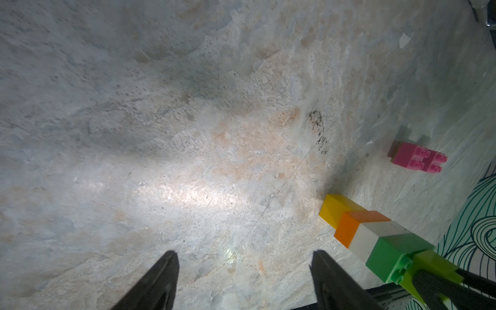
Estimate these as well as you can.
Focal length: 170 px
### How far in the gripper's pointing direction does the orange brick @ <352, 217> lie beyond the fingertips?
Around 0.078m forward.

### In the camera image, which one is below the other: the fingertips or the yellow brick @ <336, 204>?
The fingertips appear below the yellow brick @ <336, 204> in the camera image.

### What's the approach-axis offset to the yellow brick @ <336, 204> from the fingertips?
Roughly 0.109m.

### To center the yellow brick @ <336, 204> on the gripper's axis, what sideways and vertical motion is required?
The gripper should go 0.116m to the right and 0.060m down.

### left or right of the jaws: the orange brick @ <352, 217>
Right, judging by the image.

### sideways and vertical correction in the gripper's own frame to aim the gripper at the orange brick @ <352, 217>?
To center the orange brick @ <352, 217> on the tool axis, the gripper moves 0.116m to the right and 0.051m down.

